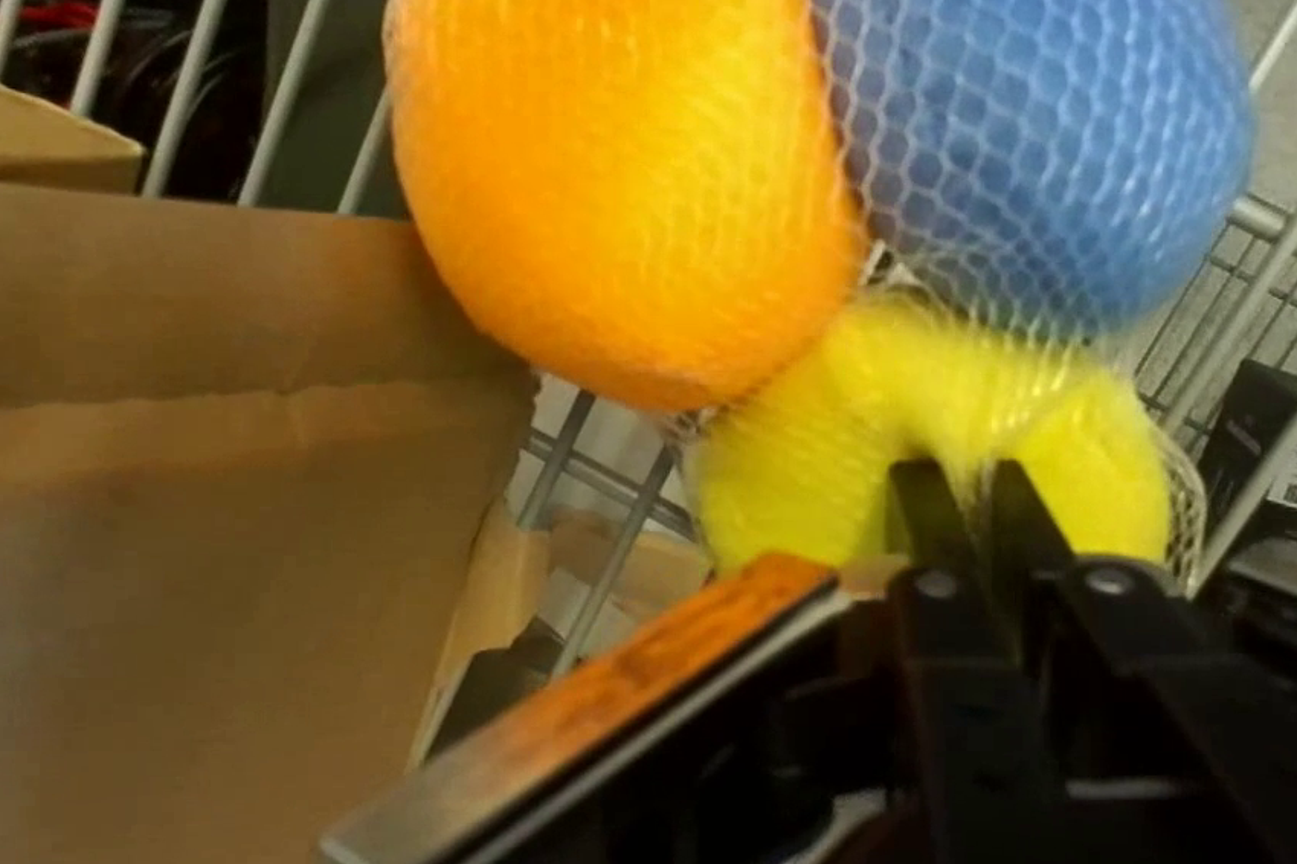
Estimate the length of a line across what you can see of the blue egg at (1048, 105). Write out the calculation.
Physical size ≈ 5.6 cm
Edges: (833, 105), (1248, 105)
Apparent size = 1248 - 833 = 415 px
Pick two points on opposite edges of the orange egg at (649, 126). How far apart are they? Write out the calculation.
Physical size ≈ 6.4 cm
Edges: (403, 184), (824, 86)
Apparent size = √((824 - 403)² + (184 - 86)²) = 432 px
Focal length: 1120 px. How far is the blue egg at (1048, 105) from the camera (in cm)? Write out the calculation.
Depth = focal length · physical size / apparent size = 1120 · 5.6 / 415 = 15.1 cm
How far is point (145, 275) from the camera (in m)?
0.142
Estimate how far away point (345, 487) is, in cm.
18.7
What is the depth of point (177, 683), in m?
0.174
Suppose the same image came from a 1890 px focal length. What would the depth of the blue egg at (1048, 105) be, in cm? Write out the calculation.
Depth = focal length · physical size / apparent size = 1890 · 5.6 / 415 = 25.5 cm
